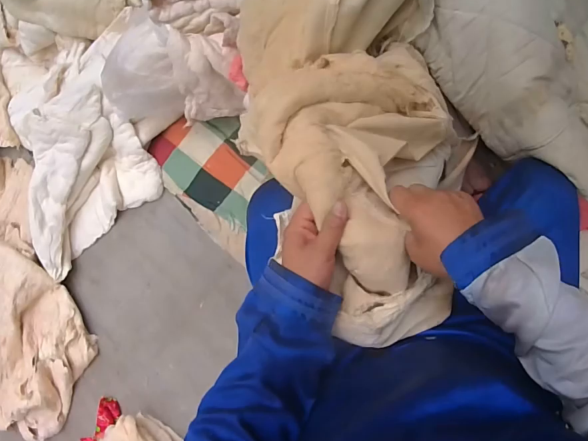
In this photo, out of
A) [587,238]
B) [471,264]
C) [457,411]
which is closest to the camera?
[457,411]

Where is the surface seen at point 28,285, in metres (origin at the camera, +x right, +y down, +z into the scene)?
(-0.906, 0.196, 1.166)

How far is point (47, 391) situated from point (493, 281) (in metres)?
1.492

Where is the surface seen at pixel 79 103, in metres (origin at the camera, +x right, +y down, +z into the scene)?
(-0.612, -0.352, 1.029)

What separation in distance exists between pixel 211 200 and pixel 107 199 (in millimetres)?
342

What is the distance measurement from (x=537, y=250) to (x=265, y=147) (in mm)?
333

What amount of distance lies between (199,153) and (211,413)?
0.853 meters

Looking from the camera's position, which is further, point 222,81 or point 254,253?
point 222,81

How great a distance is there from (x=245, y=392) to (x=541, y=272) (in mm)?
336

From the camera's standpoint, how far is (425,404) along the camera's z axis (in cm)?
33.6

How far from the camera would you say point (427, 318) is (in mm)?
508

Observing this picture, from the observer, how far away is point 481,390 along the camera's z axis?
0.337 m

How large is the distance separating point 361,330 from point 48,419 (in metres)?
1.412

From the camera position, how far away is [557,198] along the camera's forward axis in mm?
532

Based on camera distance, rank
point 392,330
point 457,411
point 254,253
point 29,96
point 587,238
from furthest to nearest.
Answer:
point 29,96 > point 587,238 > point 254,253 > point 392,330 > point 457,411

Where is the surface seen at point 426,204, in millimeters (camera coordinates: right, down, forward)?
(134, -18, 401)

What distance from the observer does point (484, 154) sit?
82.2 centimetres

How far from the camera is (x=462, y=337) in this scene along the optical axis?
1.683 ft

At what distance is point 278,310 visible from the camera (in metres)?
0.446

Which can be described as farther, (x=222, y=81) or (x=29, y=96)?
(x=29, y=96)

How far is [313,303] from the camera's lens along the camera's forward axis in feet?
1.467

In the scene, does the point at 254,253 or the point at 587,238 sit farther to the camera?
the point at 587,238

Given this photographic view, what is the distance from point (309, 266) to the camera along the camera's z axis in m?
0.442
